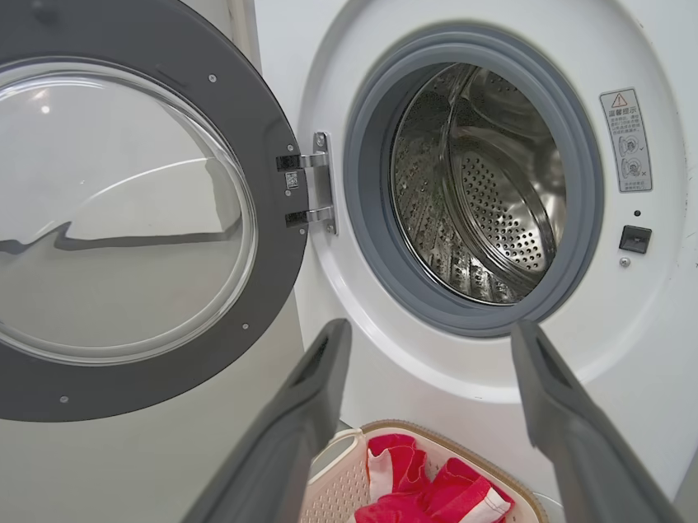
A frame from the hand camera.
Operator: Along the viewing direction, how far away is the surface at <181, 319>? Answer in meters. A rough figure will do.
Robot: Approximately 0.54 meters.
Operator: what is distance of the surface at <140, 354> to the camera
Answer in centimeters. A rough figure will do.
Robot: Approximately 52 centimeters.
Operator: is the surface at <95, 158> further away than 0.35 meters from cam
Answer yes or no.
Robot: Yes.
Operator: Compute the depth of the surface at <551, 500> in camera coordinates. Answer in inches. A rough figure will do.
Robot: Approximately 17 inches.
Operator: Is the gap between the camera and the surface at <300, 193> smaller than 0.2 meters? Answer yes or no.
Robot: No.
